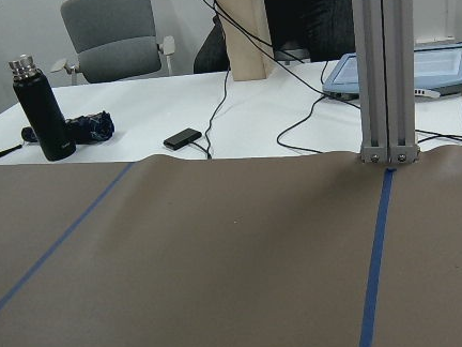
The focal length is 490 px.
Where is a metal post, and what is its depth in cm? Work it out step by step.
Pixel: (386, 58)
Endpoints: (356, 57), (413, 55)
Span in pixels = sqrt((413 - 356)^2 + (57 - 55)^2) = 57 px
Real span ≈ 6.1 cm
Depth = focal length * real span / span in pixels = 490 * 6.1 / 57 = 52.4 cm
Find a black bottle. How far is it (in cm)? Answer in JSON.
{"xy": [43, 109], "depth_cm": 106.1}
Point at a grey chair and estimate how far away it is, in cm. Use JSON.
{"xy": [111, 36], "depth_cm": 252.7}
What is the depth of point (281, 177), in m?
0.657
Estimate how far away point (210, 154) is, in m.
0.992
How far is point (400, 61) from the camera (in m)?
0.552
